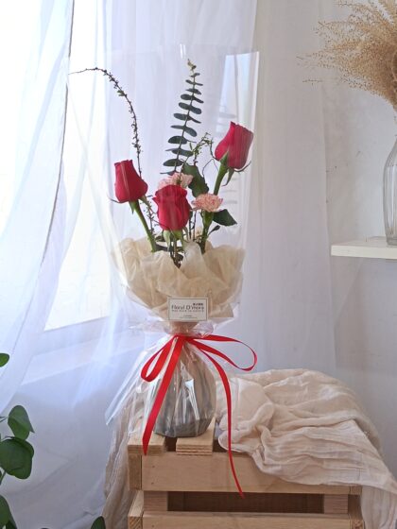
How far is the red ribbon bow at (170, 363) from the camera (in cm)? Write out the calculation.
Endpoints: (240, 341), (240, 494)
Real span ≈ 19.5 cm
Span in pixels = 494 - 341 = 153 px
Focal length ≈ 730 px
Depth = focal length · real span / span in pixels = 730 · 19.5 / 153 = 93.0 cm
